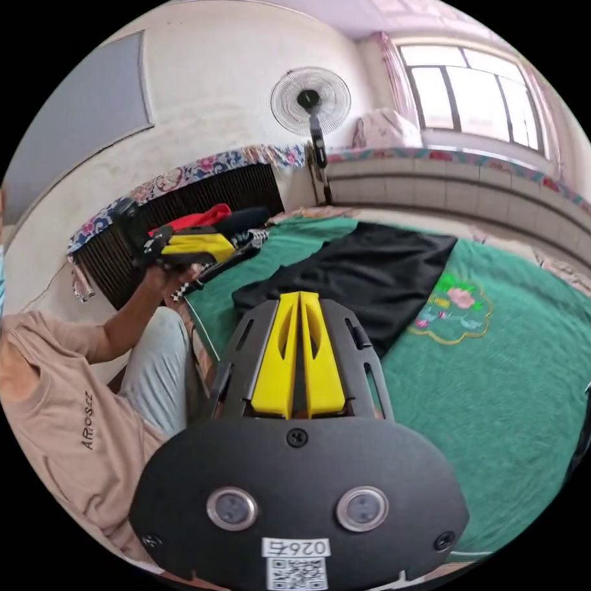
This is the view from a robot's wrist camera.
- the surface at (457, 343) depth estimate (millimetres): 303
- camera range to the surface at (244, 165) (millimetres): 1220
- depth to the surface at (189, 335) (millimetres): 591
